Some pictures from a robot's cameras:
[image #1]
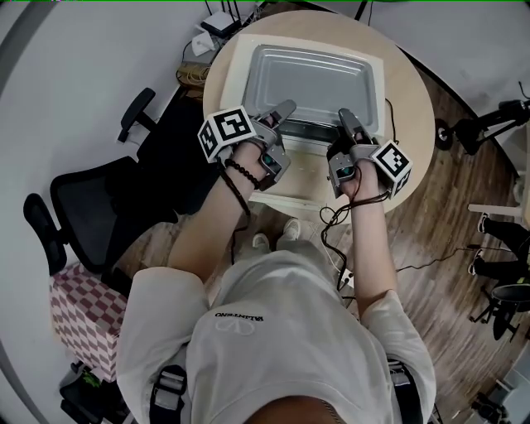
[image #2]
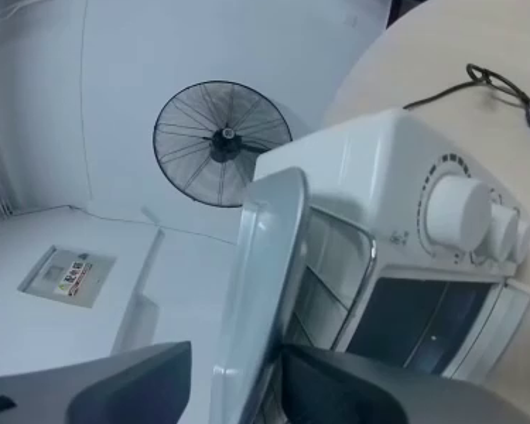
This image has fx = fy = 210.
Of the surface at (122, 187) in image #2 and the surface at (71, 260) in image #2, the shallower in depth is the surface at (71, 260) in image #2.
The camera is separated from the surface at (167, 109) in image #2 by 40 inches.
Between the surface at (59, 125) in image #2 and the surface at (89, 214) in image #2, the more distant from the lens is the surface at (89, 214) in image #2.
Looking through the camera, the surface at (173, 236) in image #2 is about 64 inches away.
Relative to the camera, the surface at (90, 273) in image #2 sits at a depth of 43 inches.
